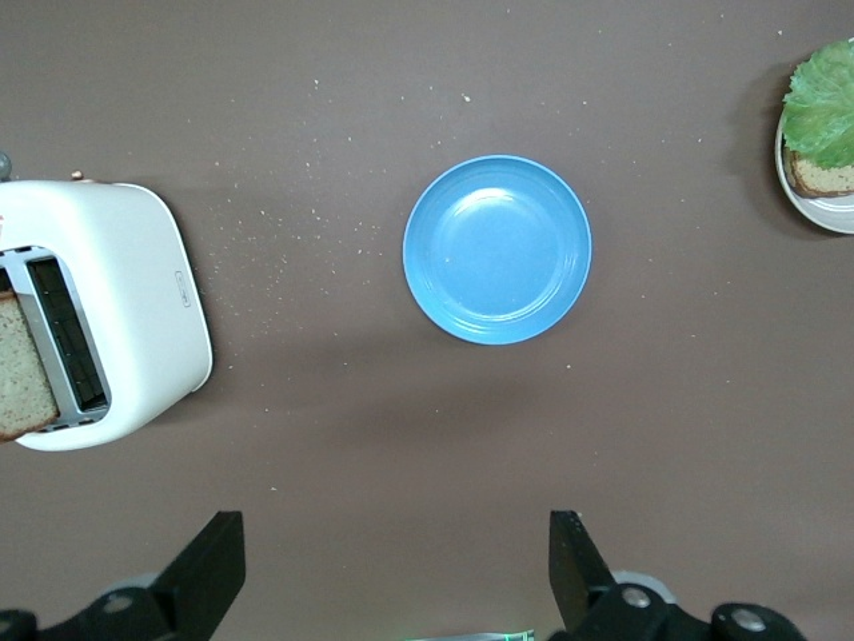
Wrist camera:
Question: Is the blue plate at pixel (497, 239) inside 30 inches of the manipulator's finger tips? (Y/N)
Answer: Y

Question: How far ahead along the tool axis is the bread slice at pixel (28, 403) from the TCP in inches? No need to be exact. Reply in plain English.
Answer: 9 inches more.

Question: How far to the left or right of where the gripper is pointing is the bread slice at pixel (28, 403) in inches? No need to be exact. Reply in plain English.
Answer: 12 inches to the left, more or less.

